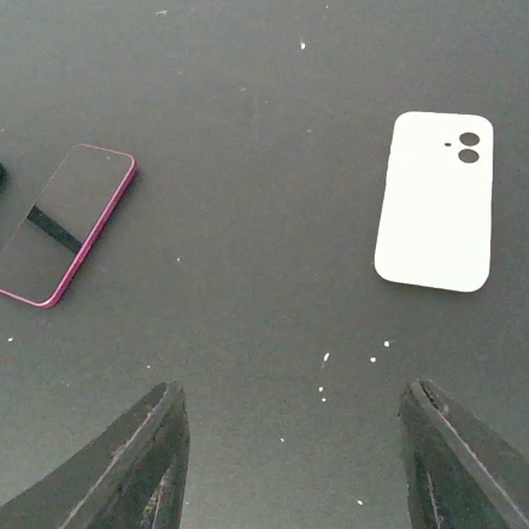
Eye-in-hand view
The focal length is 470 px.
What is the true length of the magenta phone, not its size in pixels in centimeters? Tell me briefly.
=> I'd guess 15.0cm.
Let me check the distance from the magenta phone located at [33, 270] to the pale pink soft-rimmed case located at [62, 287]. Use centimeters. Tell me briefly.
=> Around 3.5cm, point to point.
